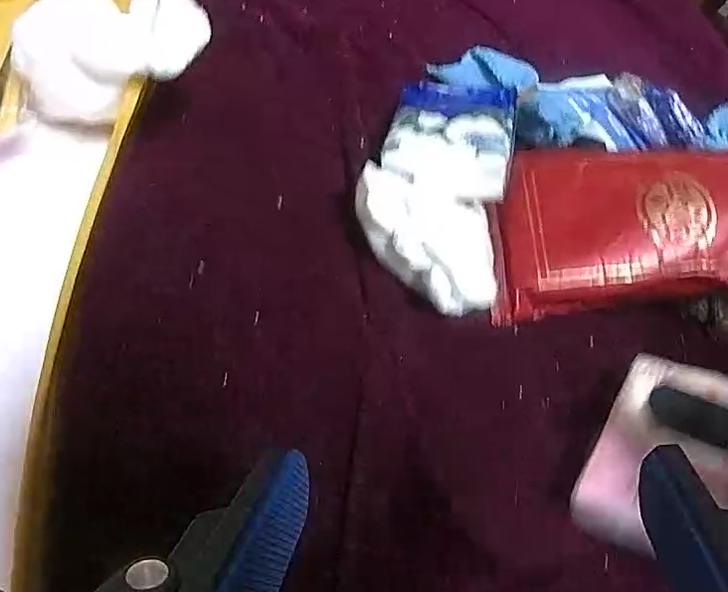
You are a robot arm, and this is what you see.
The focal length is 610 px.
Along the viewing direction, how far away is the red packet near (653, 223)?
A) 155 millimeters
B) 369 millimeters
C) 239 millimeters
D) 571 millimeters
C)
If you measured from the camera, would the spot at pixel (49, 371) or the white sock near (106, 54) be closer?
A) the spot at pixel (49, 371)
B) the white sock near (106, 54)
A)
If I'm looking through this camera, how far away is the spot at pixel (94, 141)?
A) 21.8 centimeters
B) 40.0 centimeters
A)
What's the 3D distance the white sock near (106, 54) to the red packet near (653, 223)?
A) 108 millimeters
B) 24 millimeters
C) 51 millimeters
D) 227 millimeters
D)
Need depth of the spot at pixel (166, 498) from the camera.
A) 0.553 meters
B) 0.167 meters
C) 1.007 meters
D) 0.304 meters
B)
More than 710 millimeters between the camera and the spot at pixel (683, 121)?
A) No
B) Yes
A)
